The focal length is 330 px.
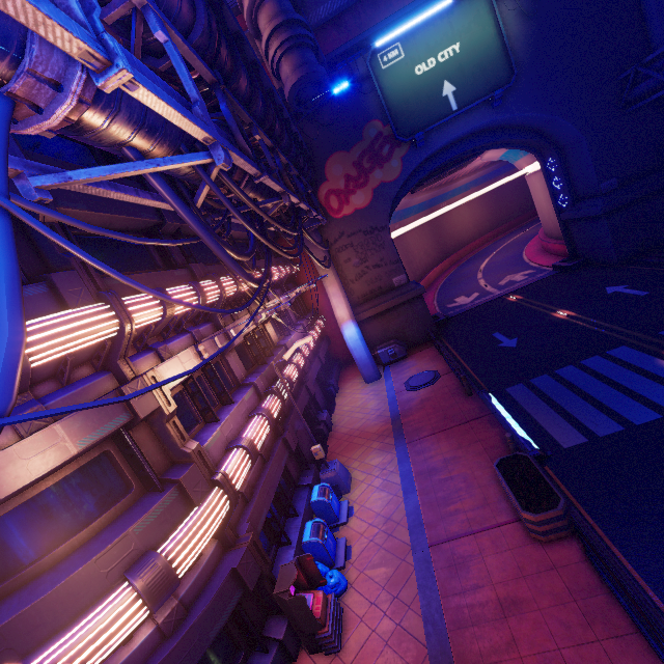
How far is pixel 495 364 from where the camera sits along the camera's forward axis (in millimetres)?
17234

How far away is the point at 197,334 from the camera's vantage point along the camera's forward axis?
1062cm

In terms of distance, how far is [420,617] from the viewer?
764 cm

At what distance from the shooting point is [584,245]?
24.5 metres

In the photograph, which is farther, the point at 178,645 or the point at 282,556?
the point at 282,556

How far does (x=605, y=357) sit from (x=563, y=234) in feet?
57.0

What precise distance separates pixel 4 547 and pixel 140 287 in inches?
225

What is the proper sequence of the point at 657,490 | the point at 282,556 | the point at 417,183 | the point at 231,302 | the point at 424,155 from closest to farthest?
1. the point at 657,490
2. the point at 282,556
3. the point at 231,302
4. the point at 424,155
5. the point at 417,183

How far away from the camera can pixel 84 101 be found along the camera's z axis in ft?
12.2

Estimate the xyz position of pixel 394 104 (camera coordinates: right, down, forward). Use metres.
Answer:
(3.93, -14.27, 20.80)

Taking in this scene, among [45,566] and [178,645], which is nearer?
[45,566]

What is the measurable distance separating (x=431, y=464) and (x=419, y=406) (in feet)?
14.5

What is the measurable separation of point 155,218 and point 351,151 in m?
15.9

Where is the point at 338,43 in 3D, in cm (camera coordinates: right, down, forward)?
(46, -1962, 2255)

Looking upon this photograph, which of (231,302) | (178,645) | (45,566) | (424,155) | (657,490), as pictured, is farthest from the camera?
(424,155)

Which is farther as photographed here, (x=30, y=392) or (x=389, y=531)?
(x=389, y=531)

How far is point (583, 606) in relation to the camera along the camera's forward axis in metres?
6.53

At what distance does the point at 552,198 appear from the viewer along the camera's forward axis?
85.8 ft

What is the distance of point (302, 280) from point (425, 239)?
28.5 m

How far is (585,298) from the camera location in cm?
1970

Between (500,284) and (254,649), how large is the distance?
100ft

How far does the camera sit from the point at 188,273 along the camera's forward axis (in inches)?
443

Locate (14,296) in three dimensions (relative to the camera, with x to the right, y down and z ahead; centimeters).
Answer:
(-236, -27, 246)
